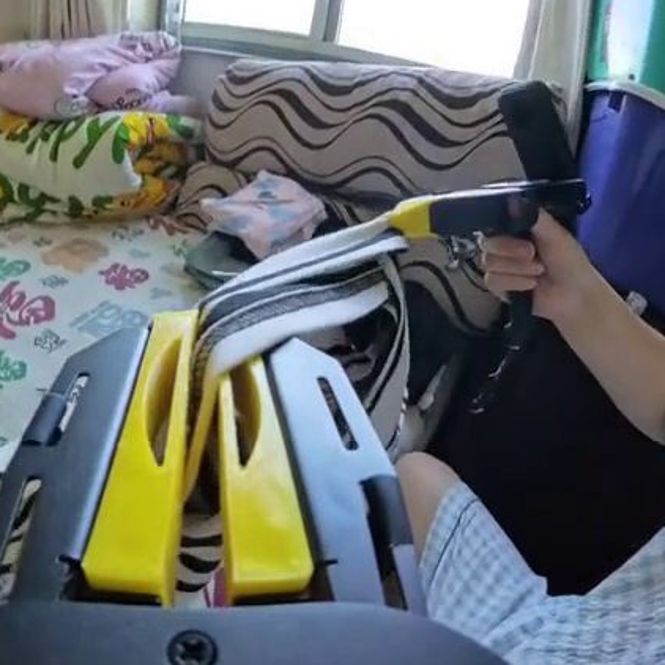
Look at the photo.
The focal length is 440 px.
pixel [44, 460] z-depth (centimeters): 6.7
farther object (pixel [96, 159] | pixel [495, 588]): pixel [96, 159]
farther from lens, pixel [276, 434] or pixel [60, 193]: pixel [60, 193]
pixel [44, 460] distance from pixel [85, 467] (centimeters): 0.8
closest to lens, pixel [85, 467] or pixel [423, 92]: pixel [85, 467]
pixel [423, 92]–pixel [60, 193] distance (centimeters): 98.0
